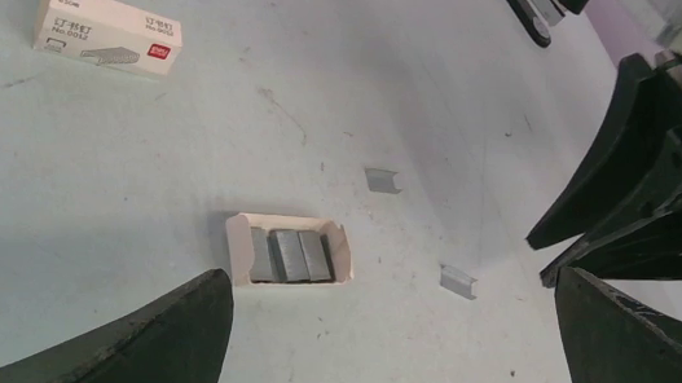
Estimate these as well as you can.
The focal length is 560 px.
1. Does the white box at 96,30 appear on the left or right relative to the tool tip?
left
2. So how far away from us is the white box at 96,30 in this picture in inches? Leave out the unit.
9.2
